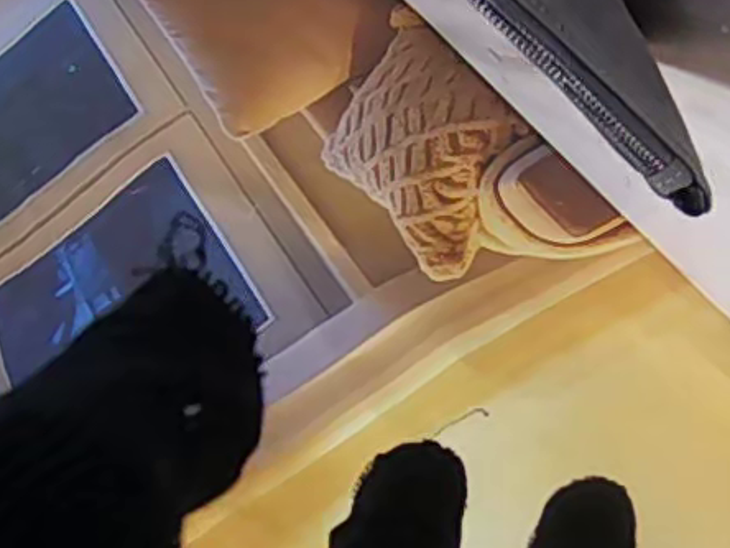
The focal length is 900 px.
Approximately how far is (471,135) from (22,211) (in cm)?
41.6

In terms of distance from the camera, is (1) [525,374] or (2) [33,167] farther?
(2) [33,167]

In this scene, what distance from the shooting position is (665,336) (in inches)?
23.71

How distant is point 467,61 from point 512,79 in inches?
4.10

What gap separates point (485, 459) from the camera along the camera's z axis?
1.896 ft

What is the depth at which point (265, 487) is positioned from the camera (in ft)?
2.019

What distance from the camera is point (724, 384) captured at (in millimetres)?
572

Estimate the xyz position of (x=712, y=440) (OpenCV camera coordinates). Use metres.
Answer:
(0.225, 0.106, 0.551)

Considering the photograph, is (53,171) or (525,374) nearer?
(525,374)

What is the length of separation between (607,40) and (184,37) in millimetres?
678

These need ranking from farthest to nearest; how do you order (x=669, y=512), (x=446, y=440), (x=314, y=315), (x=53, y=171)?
1. (x=53, y=171)
2. (x=314, y=315)
3. (x=446, y=440)
4. (x=669, y=512)

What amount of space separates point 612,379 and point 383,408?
159mm

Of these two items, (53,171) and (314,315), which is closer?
(314,315)

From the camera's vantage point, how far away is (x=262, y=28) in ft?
2.930

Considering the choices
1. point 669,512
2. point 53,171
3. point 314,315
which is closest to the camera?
point 669,512

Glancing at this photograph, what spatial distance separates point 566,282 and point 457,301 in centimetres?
8.0

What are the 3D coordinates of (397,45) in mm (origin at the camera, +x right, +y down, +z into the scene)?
(33, -204, 843)

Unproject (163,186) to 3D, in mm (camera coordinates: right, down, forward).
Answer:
(-170, -72, 811)

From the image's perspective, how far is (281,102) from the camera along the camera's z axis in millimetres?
825

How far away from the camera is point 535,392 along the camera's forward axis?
59.7cm

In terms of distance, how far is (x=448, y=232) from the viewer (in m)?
0.696

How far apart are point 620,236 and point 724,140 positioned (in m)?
0.248

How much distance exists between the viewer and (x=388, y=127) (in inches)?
30.58
